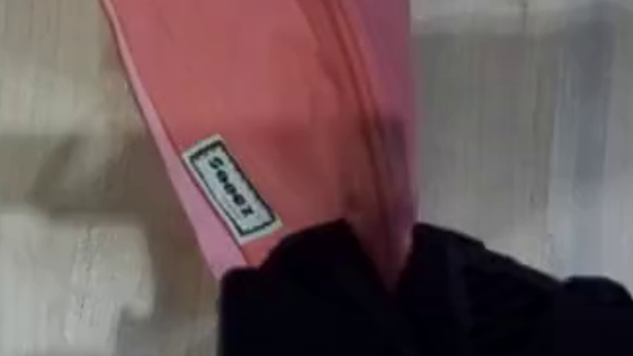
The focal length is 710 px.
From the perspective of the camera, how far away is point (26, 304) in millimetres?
247

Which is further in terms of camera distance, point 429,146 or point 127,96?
point 429,146

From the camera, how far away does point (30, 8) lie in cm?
25.6

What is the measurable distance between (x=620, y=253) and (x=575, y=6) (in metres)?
0.10

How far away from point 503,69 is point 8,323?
8.57 inches

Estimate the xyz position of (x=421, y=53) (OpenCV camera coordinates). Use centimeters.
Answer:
(4.1, -5.0, 29.5)

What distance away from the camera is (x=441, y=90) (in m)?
0.29

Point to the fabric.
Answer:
(250,4)

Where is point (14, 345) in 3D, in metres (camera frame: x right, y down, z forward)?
(-0.110, 0.061, 0.245)

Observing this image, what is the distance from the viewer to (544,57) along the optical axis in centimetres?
30.8

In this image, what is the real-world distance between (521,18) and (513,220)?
3.26 inches

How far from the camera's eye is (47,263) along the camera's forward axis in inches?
9.84

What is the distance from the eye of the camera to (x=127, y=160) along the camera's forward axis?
261mm

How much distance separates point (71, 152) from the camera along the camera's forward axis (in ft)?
0.84

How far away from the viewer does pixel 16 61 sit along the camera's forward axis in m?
0.25

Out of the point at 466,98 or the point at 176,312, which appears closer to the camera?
the point at 176,312

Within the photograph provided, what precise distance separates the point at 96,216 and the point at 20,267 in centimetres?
3.3
